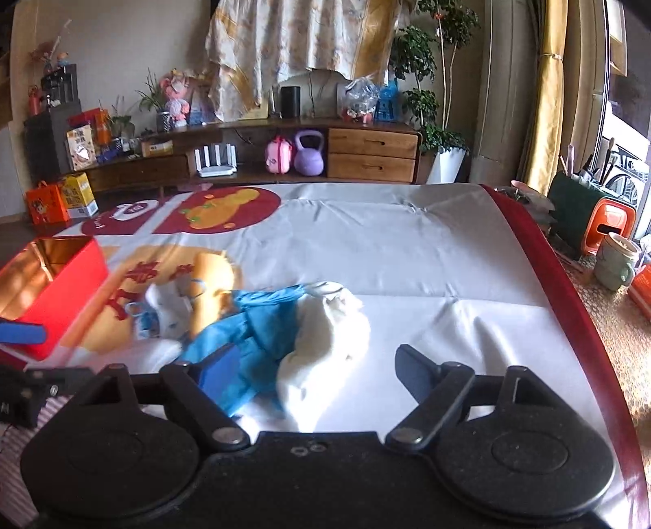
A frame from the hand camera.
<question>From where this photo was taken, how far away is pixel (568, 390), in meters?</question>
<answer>0.218 meters</answer>
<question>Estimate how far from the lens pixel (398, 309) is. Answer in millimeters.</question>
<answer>318 millimeters</answer>
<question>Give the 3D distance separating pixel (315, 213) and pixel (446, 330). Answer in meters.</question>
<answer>0.311 meters</answer>
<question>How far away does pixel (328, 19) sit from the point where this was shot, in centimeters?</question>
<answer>128.1 centimeters</answer>
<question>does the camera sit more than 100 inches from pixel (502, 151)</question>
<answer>no</answer>
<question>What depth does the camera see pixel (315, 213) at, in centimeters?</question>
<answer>51.7 centimeters</answer>
